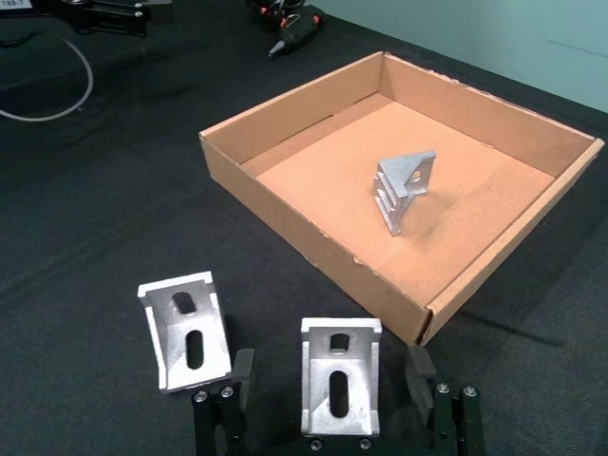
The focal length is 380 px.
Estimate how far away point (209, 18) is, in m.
0.528
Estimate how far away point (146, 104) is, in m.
0.373
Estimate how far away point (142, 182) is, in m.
0.293
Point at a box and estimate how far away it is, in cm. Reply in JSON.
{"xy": [298, 157], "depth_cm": 31.3}
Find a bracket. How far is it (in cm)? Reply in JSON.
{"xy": [402, 178], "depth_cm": 24.1}
